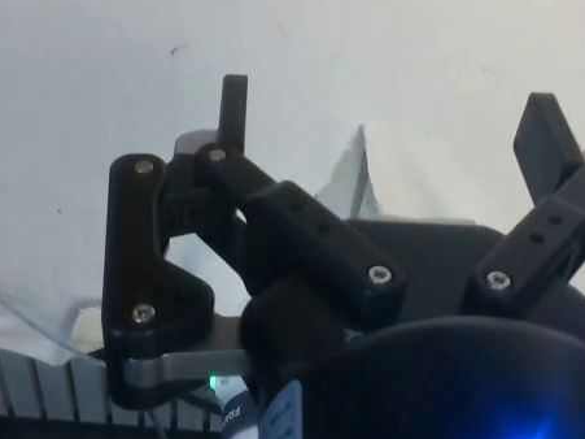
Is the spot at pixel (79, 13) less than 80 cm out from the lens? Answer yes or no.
yes
